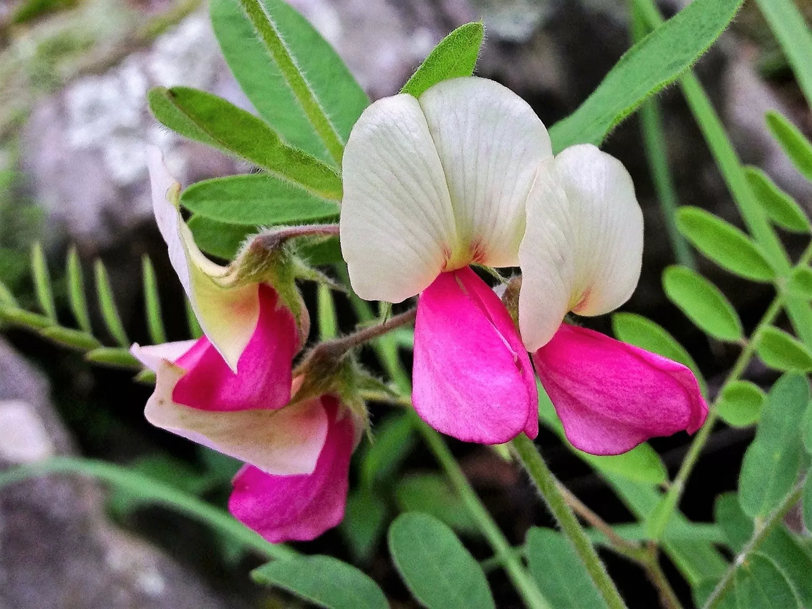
Let's figure out how wide the magenta petal located at 615,391 is. Give it in centimeters.
1.0 centimetres

Distance of the magenta petal located at 615,391 relative to the cream colored petal located at 202,272?
a) 3.8 centimetres b) 1.6 centimetres c) 1.0 centimetres d) 2.5 centimetres
a)

The cream colored petal located at 202,272 — how long is it (centimeters)?
2.0 centimetres

